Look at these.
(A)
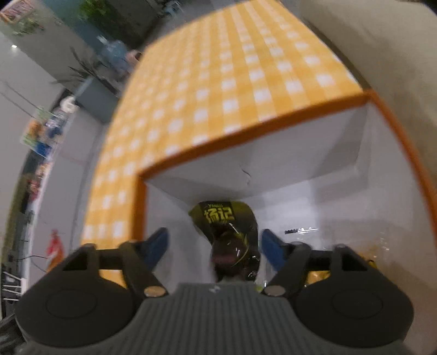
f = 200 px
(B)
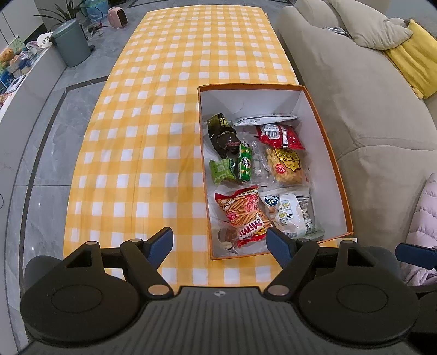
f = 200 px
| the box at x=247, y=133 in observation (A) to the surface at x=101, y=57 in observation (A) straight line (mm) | 2581 |
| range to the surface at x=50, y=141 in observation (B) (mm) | 897 |
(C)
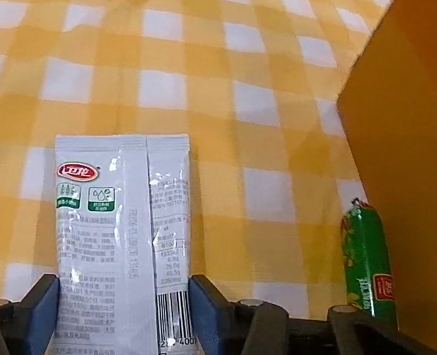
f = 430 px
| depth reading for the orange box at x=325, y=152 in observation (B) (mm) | 312 |
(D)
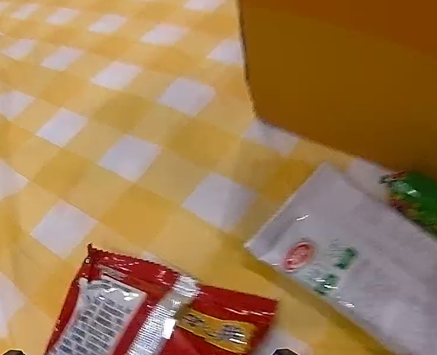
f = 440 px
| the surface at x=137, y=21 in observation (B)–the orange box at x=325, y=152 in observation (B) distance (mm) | 2110 |
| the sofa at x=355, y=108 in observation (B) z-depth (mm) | 514 |
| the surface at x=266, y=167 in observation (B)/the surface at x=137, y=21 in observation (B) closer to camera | surface at x=266, y=167 in observation (B) |
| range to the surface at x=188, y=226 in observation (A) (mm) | 224 |
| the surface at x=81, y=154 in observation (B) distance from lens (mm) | 413 |
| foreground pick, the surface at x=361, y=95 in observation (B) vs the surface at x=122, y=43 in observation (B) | surface at x=361, y=95 in observation (B) |
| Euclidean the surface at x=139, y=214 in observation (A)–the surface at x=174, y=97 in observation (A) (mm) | 325 |
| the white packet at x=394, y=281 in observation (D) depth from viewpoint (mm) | 170 |
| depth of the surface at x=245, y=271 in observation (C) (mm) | 187 |
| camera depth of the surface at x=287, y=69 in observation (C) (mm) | 274 |
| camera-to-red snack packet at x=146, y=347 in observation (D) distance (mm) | 151 |
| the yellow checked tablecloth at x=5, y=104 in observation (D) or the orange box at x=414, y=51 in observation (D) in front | orange box |
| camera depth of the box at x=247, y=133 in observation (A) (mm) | 143 |
